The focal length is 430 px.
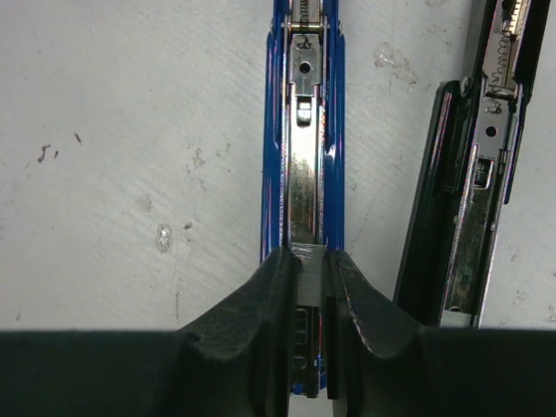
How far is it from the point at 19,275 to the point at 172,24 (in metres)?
0.127

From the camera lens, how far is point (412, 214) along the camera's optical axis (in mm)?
179

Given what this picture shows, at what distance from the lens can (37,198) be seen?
0.639 feet

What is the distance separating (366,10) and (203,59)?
7.2 centimetres

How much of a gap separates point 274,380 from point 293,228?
0.249 feet

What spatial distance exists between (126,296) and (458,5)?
0.189m

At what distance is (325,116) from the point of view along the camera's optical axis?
15.6 centimetres

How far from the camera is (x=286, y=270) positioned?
0.121m

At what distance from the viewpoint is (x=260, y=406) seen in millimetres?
67

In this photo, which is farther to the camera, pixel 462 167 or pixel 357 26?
pixel 357 26

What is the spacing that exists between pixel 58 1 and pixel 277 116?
10.8 cm

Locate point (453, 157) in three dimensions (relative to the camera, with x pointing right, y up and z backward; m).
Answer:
(0.067, 0.019, -0.160)

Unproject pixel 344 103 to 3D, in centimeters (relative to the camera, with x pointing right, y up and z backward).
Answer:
(2.8, 4.4, -18.0)

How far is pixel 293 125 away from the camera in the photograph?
15.6 cm

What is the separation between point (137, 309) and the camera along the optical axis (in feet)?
0.638

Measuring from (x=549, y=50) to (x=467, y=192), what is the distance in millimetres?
79

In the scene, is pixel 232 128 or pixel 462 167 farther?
pixel 232 128

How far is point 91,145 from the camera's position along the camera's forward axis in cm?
19.1

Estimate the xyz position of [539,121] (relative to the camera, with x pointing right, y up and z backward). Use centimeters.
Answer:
(11.2, 3.7, -17.4)

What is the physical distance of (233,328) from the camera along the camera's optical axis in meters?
0.080
